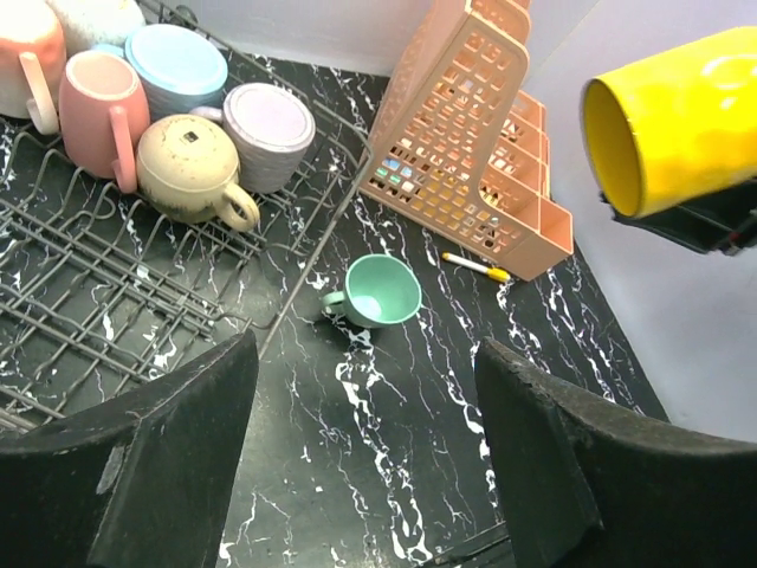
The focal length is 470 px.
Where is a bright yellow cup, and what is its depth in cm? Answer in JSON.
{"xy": [671, 117], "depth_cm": 23.8}
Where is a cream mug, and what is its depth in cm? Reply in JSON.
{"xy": [187, 160], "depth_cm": 43.2}
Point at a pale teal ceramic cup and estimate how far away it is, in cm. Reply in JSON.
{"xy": [382, 295], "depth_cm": 56.5}
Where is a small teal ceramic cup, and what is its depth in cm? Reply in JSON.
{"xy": [182, 70], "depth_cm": 48.0}
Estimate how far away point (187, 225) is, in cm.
50.9
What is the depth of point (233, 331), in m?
0.480
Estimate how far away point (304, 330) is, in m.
0.516
